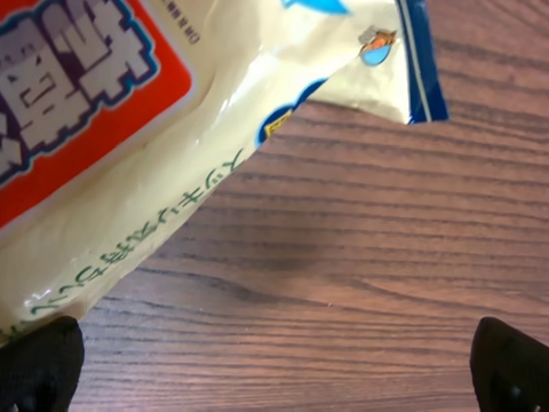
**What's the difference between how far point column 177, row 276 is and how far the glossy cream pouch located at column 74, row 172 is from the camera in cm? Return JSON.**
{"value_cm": 6.6}

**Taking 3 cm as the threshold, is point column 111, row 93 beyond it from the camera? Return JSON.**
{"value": true}

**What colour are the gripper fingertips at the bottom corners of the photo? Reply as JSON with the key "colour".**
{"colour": "black"}

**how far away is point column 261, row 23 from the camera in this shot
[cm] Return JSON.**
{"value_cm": 6.8}

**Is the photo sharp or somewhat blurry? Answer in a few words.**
Somewhat blurry

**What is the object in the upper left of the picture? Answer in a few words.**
A shiny plastic package with printed writing

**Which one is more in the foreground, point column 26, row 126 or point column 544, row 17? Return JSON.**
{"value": "point column 26, row 126"}

